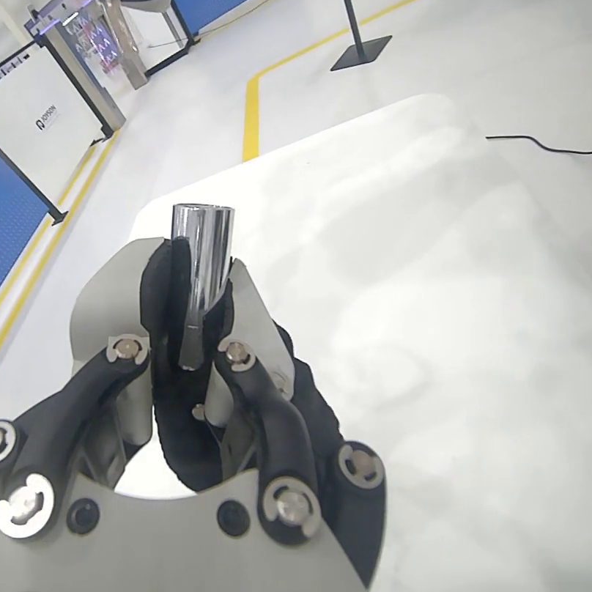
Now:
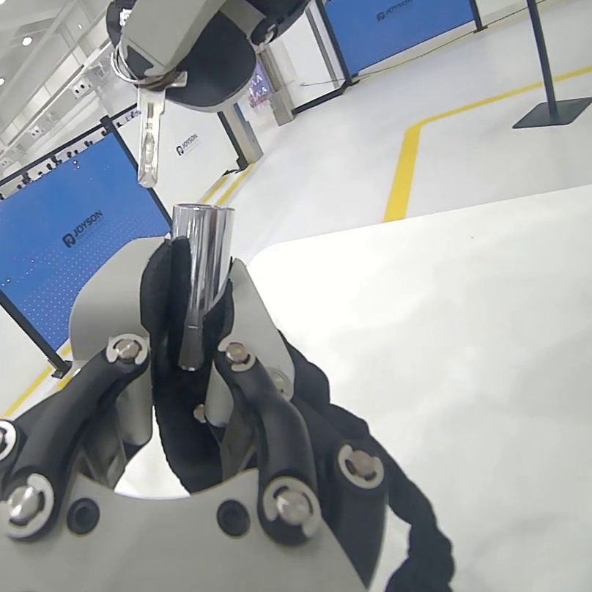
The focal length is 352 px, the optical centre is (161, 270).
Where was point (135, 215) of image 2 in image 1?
[8, 200]
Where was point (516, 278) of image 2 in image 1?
[346, 186]
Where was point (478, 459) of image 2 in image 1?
[345, 327]
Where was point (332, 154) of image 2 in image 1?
[188, 111]
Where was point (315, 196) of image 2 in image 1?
[181, 153]
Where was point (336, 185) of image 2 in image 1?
[198, 140]
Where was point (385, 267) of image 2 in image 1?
[250, 199]
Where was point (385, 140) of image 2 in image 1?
[232, 93]
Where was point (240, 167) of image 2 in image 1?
[106, 135]
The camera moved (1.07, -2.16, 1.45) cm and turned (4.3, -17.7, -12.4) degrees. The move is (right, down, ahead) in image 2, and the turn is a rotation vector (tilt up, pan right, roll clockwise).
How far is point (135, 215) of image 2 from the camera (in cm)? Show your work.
In image 1: (8, 200)
Lens distortion: small
Corrected for the turn = (8, 200) rotated by (-4.3, 17.7, 12.4) degrees = (140, 214)
Parallax in x = 140 − 135 = 5 px, too small to triangulate
Estimated depth ≈ 284.8 cm
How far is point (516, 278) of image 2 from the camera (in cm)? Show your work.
In image 1: (346, 186)
Lens distortion: too large to triangulate
Estimated depth ≈ 38.6 cm
